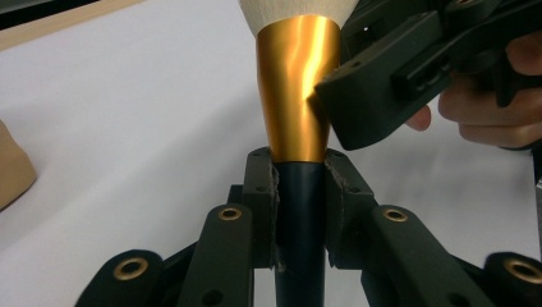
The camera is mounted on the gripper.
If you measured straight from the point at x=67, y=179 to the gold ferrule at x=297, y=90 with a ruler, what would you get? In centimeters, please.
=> 20 centimeters
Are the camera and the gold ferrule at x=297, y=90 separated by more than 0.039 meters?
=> yes
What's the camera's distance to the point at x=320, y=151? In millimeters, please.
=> 77 millimeters
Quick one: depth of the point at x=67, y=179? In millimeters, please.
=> 195 millimeters
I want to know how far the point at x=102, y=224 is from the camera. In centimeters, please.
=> 17 centimeters
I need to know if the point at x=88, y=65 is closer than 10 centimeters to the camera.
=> no
